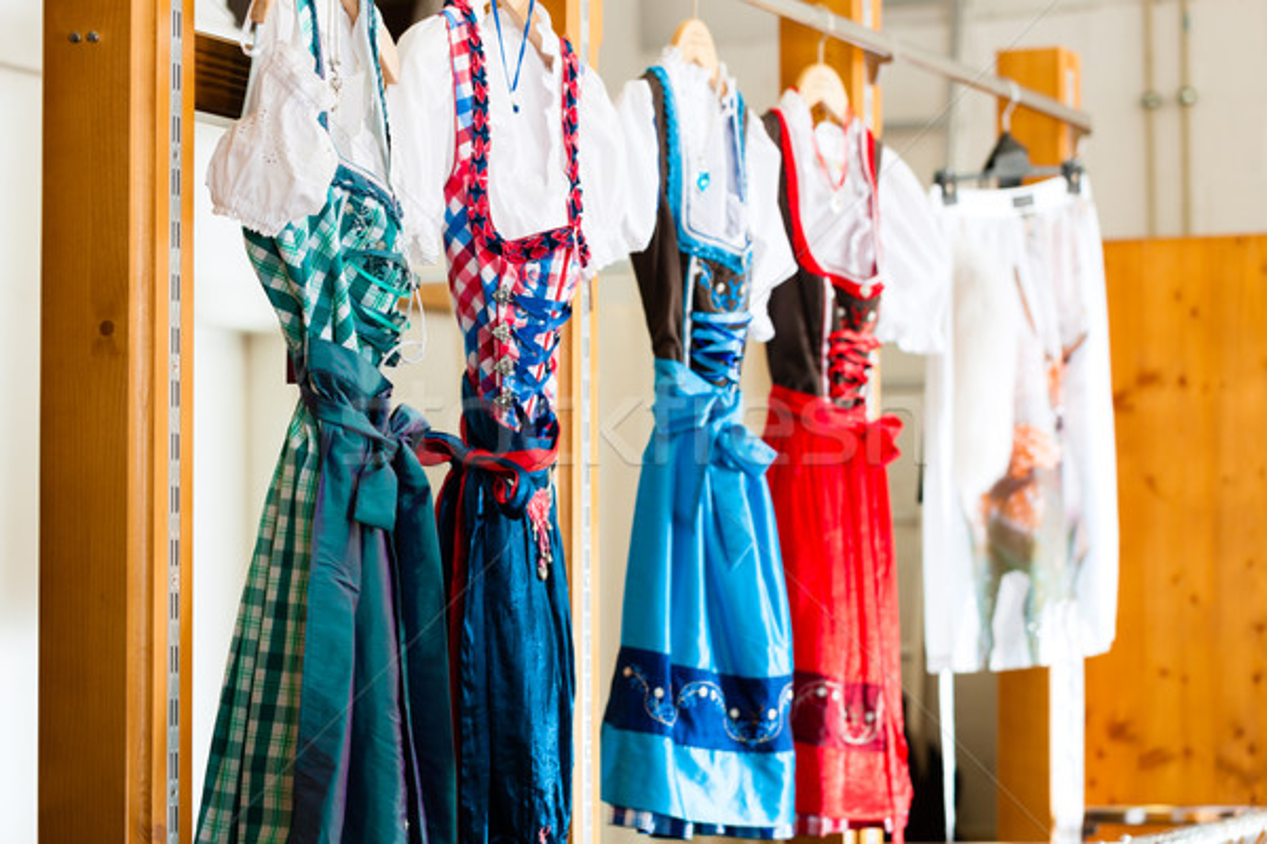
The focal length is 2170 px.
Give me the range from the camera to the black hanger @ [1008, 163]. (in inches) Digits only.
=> 156.5
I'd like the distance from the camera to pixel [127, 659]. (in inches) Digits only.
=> 100.6
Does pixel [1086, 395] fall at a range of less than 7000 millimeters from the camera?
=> Yes.
